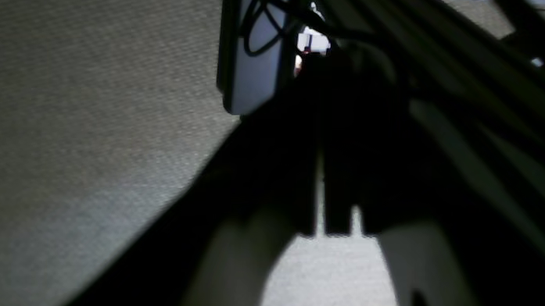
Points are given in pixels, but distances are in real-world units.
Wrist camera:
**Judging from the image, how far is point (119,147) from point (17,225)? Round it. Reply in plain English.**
Estimated: 0.24 m.

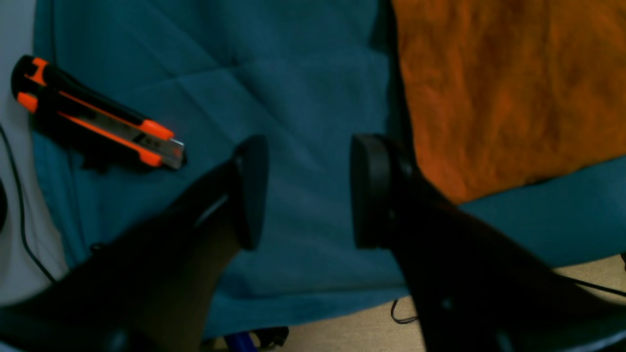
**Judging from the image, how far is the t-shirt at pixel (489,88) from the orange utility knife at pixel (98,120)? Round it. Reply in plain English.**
Estimated: 0.28 m.

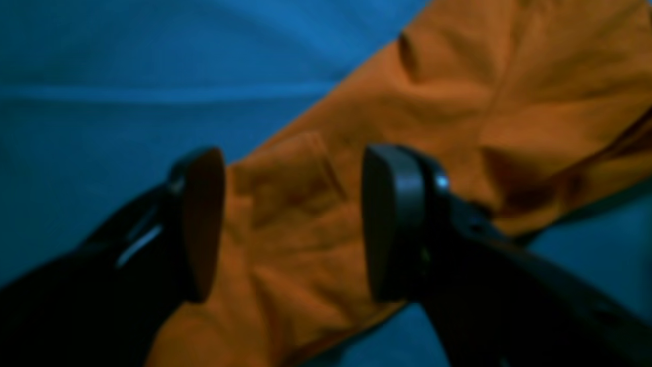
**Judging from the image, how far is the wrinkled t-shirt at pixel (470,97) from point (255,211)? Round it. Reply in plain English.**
Estimated: 0.14 m.

